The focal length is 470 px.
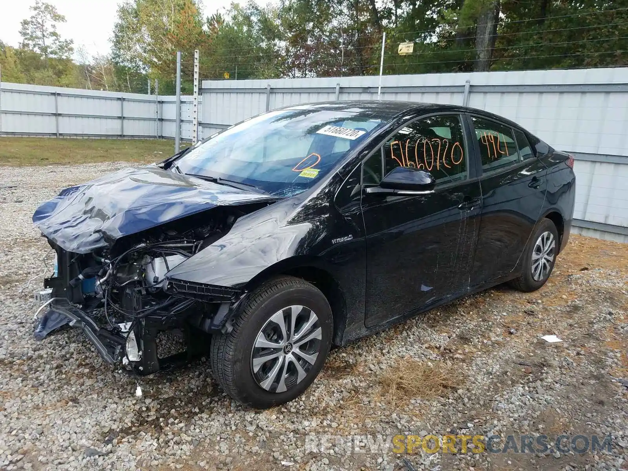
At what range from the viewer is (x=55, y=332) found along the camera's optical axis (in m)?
3.33

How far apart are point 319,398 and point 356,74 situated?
59.6 ft

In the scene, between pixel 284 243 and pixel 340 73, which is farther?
pixel 340 73

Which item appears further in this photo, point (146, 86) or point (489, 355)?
point (146, 86)

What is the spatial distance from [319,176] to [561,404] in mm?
2022

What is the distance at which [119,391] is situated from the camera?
2.70 m

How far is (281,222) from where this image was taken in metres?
2.55

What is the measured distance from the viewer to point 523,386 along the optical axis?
3035 millimetres

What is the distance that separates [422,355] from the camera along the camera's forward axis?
334cm

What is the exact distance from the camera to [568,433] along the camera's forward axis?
8.52ft

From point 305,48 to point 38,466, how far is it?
24.7m

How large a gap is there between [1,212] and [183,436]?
629 cm

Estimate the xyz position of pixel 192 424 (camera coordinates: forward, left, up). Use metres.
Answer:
(2.47, 0.64, -1.00)

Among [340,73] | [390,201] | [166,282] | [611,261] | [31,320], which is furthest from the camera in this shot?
[340,73]

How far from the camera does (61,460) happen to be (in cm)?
217

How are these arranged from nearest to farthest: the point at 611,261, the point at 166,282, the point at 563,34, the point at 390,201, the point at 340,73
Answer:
the point at 166,282, the point at 390,201, the point at 611,261, the point at 563,34, the point at 340,73

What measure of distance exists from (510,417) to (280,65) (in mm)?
23853

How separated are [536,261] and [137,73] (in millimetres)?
42172

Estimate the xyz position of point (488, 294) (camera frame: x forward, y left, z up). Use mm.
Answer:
(4594, -1707, -579)

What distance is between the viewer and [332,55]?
22906 mm

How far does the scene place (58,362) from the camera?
9.76 feet

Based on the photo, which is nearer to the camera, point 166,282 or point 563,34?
point 166,282

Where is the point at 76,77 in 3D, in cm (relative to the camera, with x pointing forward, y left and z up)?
(4850, 2456, 1639)
